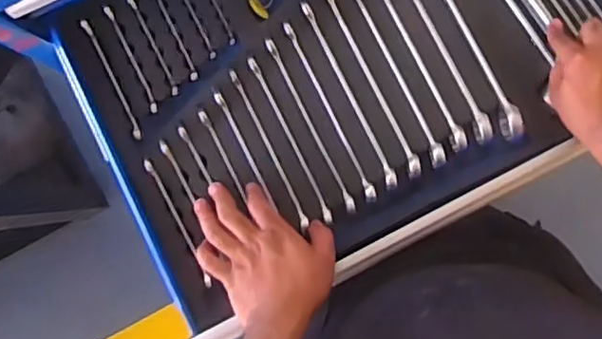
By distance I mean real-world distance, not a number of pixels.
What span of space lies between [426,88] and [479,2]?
0.116m

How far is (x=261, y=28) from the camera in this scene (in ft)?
2.303

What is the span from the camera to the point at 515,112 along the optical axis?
0.684 meters

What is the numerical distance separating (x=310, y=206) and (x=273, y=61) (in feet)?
0.537

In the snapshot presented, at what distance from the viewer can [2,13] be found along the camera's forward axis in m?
0.605

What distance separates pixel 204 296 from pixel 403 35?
353 millimetres

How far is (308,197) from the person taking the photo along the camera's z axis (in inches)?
27.71

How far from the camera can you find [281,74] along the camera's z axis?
70.5cm

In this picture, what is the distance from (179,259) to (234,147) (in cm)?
12.9

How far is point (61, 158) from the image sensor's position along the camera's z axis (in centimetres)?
152.6

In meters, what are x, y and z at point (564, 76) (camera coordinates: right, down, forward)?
(0.269, -0.095, 0.626)

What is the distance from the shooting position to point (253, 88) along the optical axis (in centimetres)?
70.6

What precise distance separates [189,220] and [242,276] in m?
0.099

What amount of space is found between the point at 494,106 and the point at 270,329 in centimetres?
33.4

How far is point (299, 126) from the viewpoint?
70.7 cm

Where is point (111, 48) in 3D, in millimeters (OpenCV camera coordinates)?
(-206, -136, 716)

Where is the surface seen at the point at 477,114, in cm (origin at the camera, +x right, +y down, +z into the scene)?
(19.5, -6.2, 69.0)

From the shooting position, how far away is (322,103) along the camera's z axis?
2.317 ft
